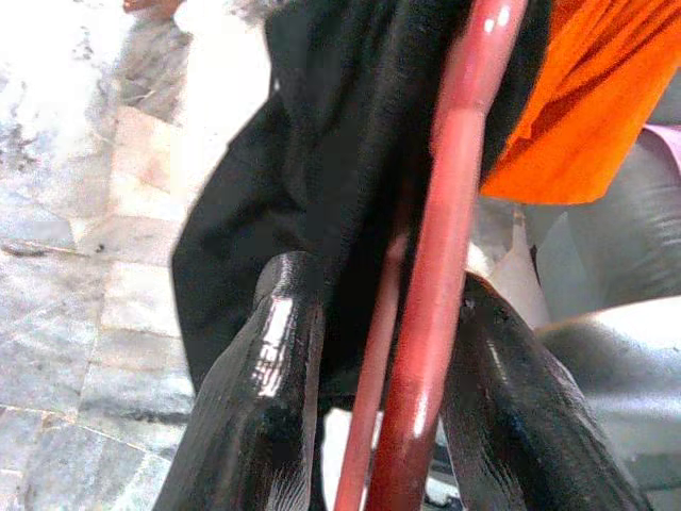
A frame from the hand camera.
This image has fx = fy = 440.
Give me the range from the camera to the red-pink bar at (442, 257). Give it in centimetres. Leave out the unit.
7.2
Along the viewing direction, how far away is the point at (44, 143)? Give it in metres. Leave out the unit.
1.036
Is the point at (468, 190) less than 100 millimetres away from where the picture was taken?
yes
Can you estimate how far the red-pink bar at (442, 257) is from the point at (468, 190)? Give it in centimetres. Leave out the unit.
1.2
